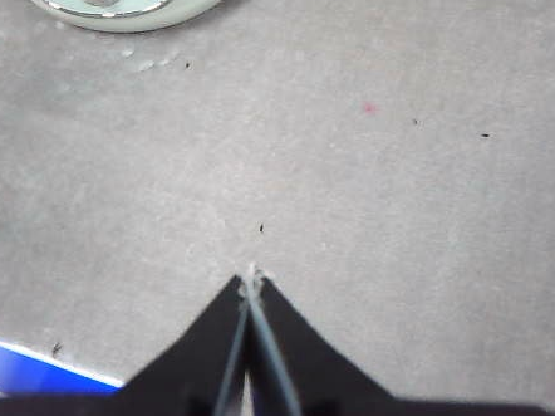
Compute the depth of the spot at pixel (161, 362) in camera coordinates. Tell me briefly.
Answer: The camera is 3.5 in from the spot at pixel (161, 362).
What's the distance to the spot at pixel (224, 184) from the camera position? Tell me briefly.
Answer: About 16.8 in.
Depth of the spot at pixel (98, 285) from the viewer? Tell me briefly.
Answer: Close to 15.7 in.
Quick one: depth of the spot at pixel (222, 197)? Tell me briefly.
Answer: The depth is 16.7 in.
depth from camera for the spot at pixel (259, 94)
Tell me briefly.
Answer: I'd say 18.1 in.
